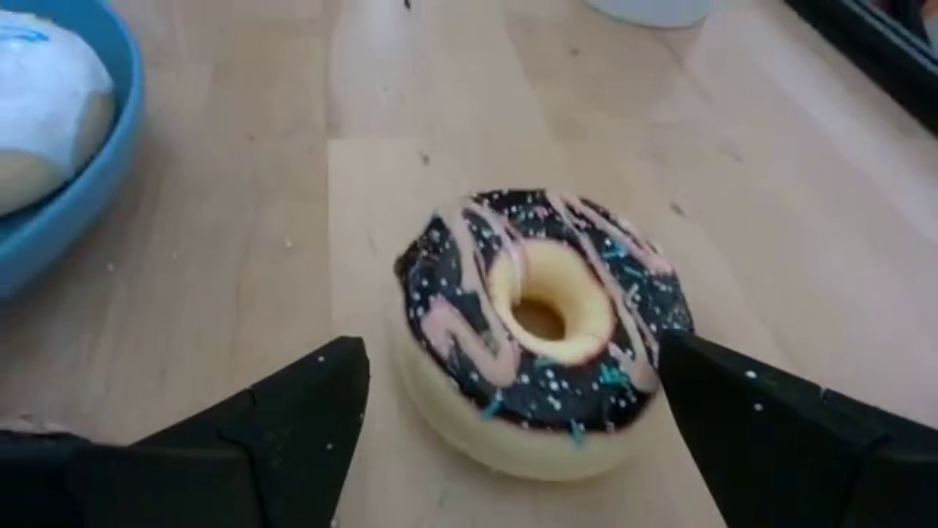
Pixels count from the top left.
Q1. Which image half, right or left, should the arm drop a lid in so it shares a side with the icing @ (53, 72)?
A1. left

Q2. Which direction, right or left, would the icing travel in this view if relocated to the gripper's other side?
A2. right

